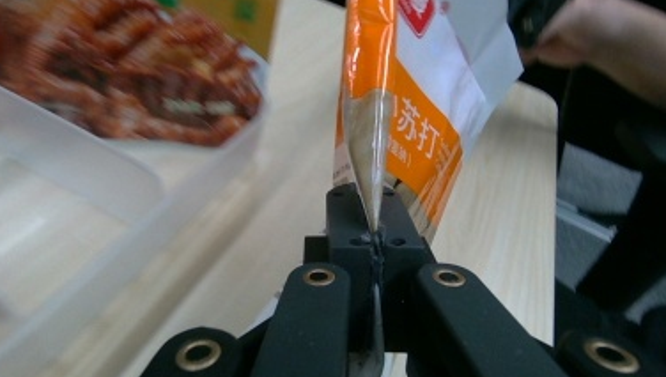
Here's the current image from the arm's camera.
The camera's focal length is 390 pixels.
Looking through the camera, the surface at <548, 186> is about 355 millimetres away.
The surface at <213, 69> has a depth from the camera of 241 millimetres.
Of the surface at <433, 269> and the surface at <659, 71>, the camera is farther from the surface at <659, 71>.
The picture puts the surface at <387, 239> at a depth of 84 millimetres.
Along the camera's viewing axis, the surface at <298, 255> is 244 millimetres out.
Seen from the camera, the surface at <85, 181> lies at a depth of 219 millimetres.
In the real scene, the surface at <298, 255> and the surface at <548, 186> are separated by 250 millimetres, point to point.
